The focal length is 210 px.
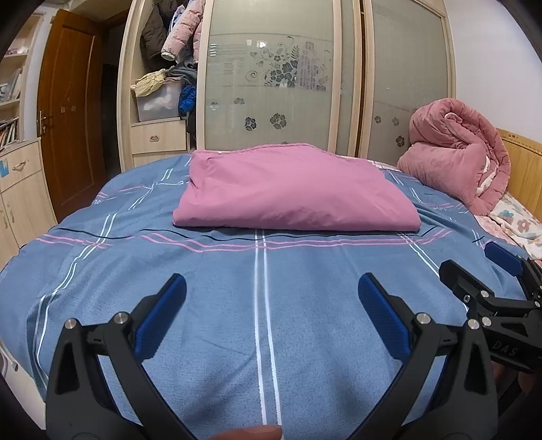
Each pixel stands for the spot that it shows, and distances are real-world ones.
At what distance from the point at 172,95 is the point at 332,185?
1.167m

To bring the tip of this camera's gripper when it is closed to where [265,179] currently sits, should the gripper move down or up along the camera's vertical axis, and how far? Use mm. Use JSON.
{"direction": "up", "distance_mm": 106}

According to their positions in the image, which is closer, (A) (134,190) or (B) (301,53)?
(A) (134,190)

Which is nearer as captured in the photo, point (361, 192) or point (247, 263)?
point (247, 263)

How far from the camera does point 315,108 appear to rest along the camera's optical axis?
41.25 inches

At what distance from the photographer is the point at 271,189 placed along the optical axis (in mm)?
380

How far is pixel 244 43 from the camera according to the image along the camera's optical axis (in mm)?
849

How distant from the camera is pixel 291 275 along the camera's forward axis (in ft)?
0.898

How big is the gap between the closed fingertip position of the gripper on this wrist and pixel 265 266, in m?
0.161

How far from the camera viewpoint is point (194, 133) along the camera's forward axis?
3.625 ft

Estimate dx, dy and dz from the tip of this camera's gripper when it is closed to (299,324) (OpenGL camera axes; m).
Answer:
(0.031, -0.082, -0.070)

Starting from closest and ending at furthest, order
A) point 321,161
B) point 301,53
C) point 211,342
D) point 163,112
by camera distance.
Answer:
1. point 211,342
2. point 321,161
3. point 301,53
4. point 163,112

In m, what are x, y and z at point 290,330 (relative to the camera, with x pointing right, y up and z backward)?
(0.021, -0.120, -0.194)

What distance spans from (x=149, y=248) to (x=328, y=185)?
338 millimetres

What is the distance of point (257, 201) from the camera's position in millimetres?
359

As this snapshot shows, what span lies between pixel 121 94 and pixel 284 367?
1501 millimetres

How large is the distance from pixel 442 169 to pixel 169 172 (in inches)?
43.48

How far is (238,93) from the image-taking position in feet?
3.275

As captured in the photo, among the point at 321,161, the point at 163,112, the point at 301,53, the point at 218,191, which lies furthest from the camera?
the point at 163,112

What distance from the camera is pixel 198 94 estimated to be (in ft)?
3.171

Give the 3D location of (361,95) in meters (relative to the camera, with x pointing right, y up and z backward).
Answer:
(0.557, 0.736, -1.022)

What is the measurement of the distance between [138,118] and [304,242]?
1.402 meters

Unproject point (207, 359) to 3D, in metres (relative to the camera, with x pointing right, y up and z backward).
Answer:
(-0.059, -0.135, -0.155)

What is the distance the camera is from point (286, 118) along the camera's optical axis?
1.077 meters

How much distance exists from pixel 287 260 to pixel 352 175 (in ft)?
0.849

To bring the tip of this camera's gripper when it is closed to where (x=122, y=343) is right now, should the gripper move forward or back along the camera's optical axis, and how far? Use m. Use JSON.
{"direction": "back", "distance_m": 0.084}

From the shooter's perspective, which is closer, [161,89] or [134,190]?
[134,190]
